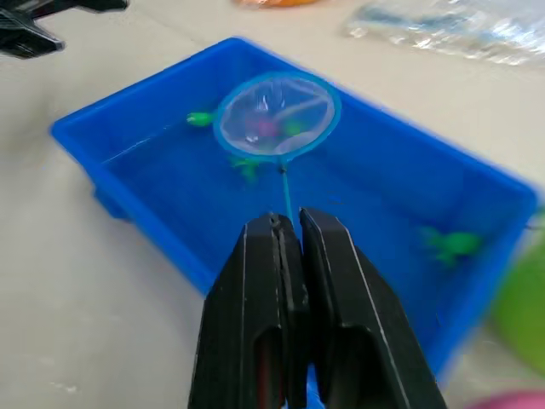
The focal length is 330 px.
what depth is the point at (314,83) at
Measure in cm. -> 18.7
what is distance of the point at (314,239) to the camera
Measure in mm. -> 72
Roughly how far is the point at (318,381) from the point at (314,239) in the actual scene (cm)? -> 2.8
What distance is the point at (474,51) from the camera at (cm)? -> 41.2
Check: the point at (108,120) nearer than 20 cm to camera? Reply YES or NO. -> NO.
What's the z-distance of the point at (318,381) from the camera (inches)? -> 2.5
